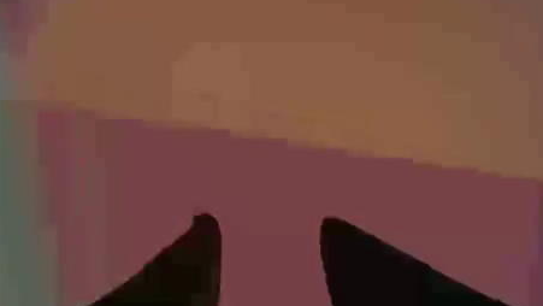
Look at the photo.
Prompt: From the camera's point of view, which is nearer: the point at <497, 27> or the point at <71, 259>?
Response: Looks like the point at <71, 259>.

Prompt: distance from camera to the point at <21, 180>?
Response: It's 169 mm away.

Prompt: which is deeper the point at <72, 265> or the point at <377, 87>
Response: The point at <377, 87>, I'd say.

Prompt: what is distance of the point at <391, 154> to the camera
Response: 199 mm.

